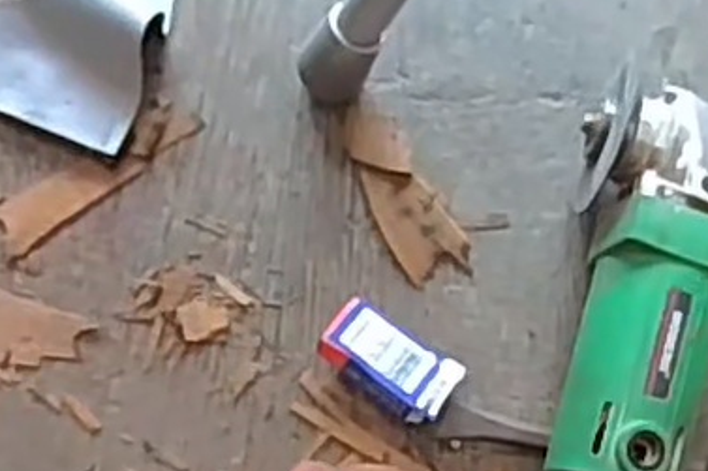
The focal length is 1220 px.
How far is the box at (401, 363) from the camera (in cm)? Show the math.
Edge pixels: (327, 326), (448, 407)
Real size: about 6.9 cm
Size in pixels = sqrt((448 - 327)^2 + (407 - 326)^2) = 146 px
Depth = focal length * real size / size in pixels = 1220 * 6.9 / 146 = 57.7 cm
